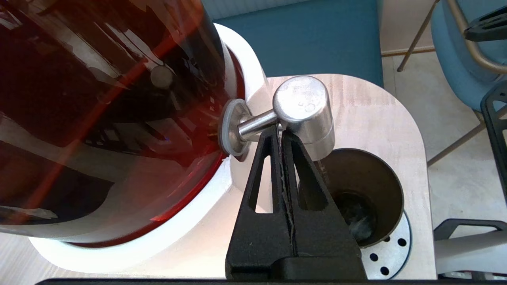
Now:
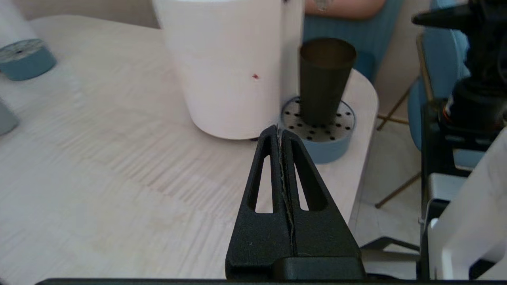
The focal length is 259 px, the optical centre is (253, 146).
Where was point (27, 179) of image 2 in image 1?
out of view
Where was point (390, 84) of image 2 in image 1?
[403, 14]
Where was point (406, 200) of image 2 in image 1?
[456, 149]
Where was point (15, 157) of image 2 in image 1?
out of view
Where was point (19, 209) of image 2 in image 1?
out of view
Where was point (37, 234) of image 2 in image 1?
out of view
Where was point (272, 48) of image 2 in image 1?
hidden
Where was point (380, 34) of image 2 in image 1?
out of view
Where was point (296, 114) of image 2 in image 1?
hidden
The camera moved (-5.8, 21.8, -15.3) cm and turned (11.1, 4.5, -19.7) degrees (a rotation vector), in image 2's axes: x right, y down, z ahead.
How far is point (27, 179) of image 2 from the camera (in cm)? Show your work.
In image 1: out of view, so can't triangulate
Depth ≈ 43.2 cm
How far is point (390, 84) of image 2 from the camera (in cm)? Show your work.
In image 1: (403, 14)
Lens distortion: small
Without the rotation = (403, 14) rotated by (-11.1, -4.5, 19.7) degrees = (394, 123)
Parallax in y = 123 - 84 = 39 px
Pixels from centre = 123 - 146 = -23 px
Depth = (focal length * move down - pixels from centre * move ahead) / parallax = (259 * 21.8 - (-23) * (-15.3)) / 39 = (5646.2 - 351.9) / 39 = 5294.3 / 39 = 135.8 cm
